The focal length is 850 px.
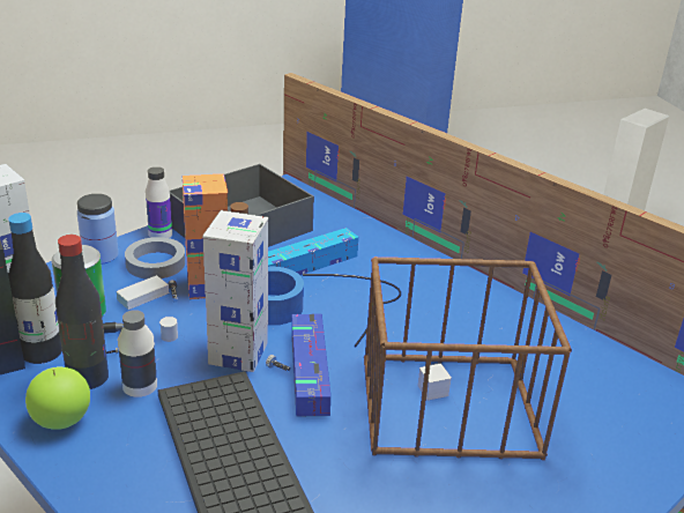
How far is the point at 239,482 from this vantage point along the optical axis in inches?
40.92

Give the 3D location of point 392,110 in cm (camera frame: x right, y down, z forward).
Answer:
(14.7, -42.9, 249.0)

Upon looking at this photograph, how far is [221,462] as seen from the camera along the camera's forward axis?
1.070 metres

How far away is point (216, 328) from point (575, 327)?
58.5cm

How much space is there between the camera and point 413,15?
2.314m

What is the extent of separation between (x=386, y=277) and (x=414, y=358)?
0.787ft

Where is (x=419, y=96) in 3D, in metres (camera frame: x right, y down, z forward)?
(0.219, -0.451, 2.395)

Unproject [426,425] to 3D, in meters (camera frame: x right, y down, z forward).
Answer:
(0.116, 0.233, 1.171)

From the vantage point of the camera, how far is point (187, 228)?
133.1 cm

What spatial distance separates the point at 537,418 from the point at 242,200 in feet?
2.595

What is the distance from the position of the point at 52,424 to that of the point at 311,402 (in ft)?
1.128

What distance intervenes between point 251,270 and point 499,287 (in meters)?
0.516

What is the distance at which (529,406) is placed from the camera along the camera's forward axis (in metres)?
1.200

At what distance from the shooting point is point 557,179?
1.351 meters

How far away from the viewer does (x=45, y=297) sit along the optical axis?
1.193 meters

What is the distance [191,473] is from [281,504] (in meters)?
0.125

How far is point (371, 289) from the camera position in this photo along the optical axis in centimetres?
121.8

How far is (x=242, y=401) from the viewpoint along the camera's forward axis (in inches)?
45.95
